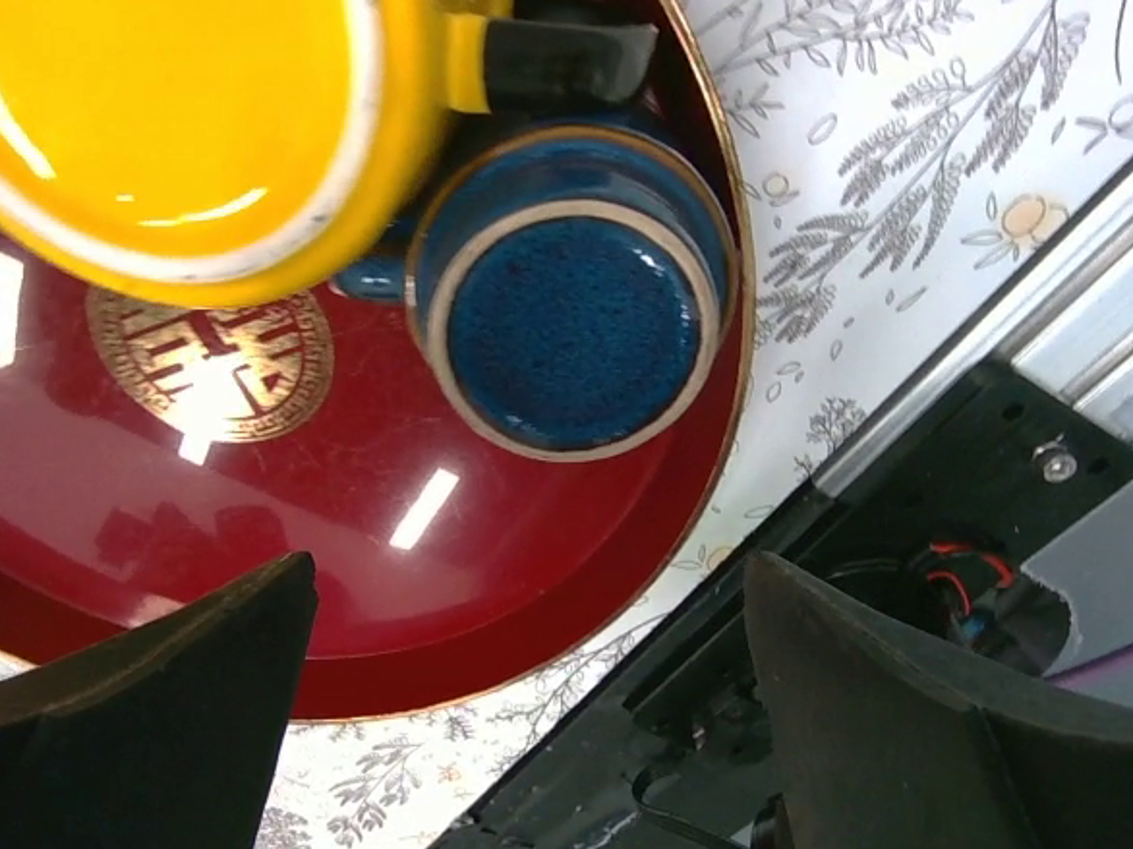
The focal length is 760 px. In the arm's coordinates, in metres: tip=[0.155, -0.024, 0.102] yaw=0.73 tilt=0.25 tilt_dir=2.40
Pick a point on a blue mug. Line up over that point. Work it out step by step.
Blue mug: pixel (573, 291)
Where the gripper would land: (538, 354)
Gap right in the image ≈ 0.008 m
Gap up in the image ≈ 0.053 m
Image right, in the arm's axes = (cos(yaw), sin(yaw)) = (cos(0.73), sin(0.73)) = (0.745, 0.667)
Image up, in the arm's axes = (-sin(yaw), cos(yaw)) = (-0.667, 0.745)
Move = gap right * image right + gap up * image up = 0.008 * (0.745, 0.667) + 0.053 * (-0.667, 0.745) = (-0.029, 0.045) m
Goal = tip + move = (0.155, -0.024) + (-0.029, 0.045) = (0.126, 0.021) m
Distance to move = sqrt((-0.029)^2 + 0.045^2) = 0.054 m
Lined up before the move (within 0.02 m)? 0.054 >= 0.02, so no
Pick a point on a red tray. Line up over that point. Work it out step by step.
Red tray: pixel (263, 523)
Where the gripper would land: (538, 354)
Gap right in the image ≈ -0.095 m
Gap up in the image ≈ -0.065 m
Image right, in the arm's axes = (cos(yaw), sin(yaw)) = (cos(0.73), sin(0.73)) = (0.745, 0.667)
Image up, in the arm's axes = (-sin(yaw), cos(yaw)) = (-0.667, 0.745)
Move = gap right * image right + gap up * image up = -0.095 * (0.745, 0.667) + (-0.065) * (-0.667, 0.745) = (-0.027, -0.112) m
Goal = tip + move = (0.155, -0.024) + (-0.027, -0.112) = (0.128, -0.136) m
Distance to move = sqrt((-0.027)^2 + (-0.112)^2) = 0.115 m
Lined up before the move (within 0.02 m)? 0.115 >= 0.02, so no
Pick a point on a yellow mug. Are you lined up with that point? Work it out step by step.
Yellow mug: pixel (147, 136)
Where the gripper would land: (538, 354)
Gap right in the image ≈ -0.054 m
Gap up in the image ≈ 0.079 m
Image right, in the arm's axes = (cos(yaw), sin(yaw)) = (cos(0.73), sin(0.73)) = (0.745, 0.667)
Image up, in the arm's axes = (-sin(yaw), cos(yaw)) = (-0.667, 0.745)
Move = gap right * image right + gap up * image up = -0.054 * (0.745, 0.667) + 0.079 * (-0.667, 0.745) = (-0.093, 0.023) m
Goal = tip + move = (0.155, -0.024) + (-0.093, 0.023) = (0.062, -0.001) m
Distance to move = sqrt((-0.093)^2 + 0.023^2) = 0.096 m
Lined up (within 0.02 m)? 0.096 >= 0.02, so no
